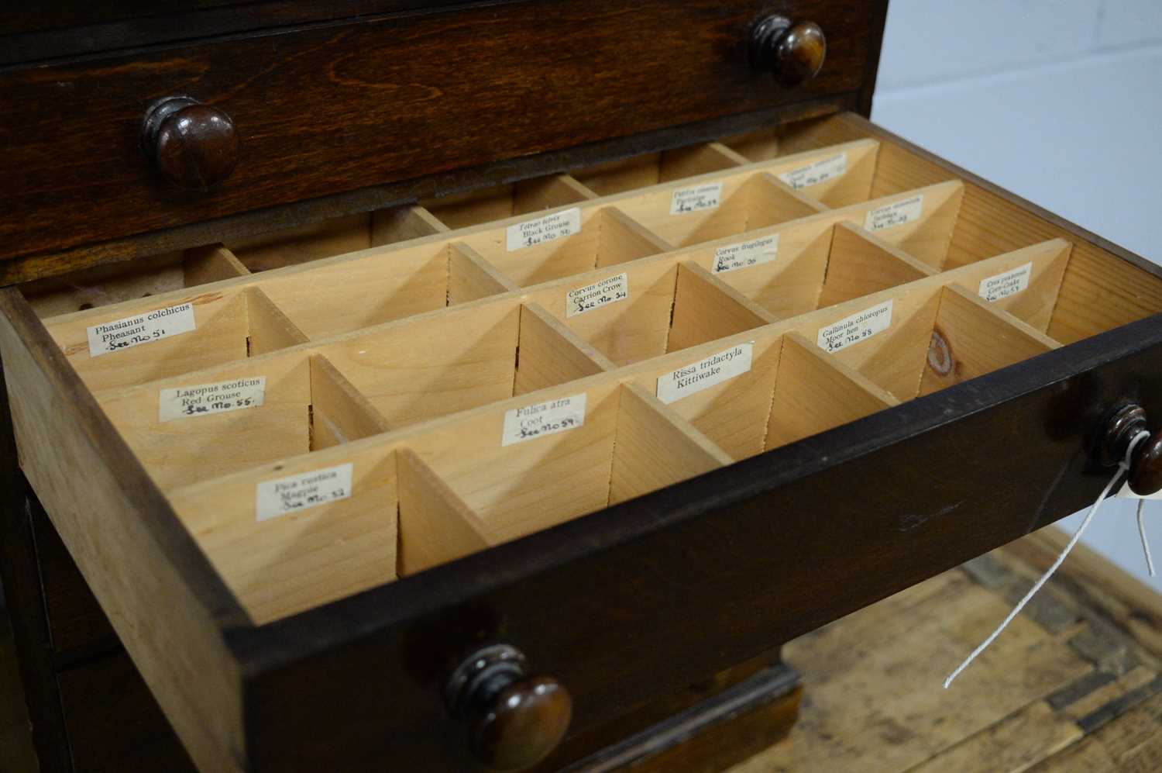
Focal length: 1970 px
distance the paper label near (139, 329) to the turned wooden drawer knob near (508, 708) (cm): 24.8
nearest to cam (the turned wooden drawer knob near (508, 708)|the paper label near (139, 329)): turned wooden drawer knob
camera depth of pixel (869, 477) (cm): 72.0
depth to pixel (741, 575) (cm): 70.9
pixel (839, 500) range from camera (cm): 71.6
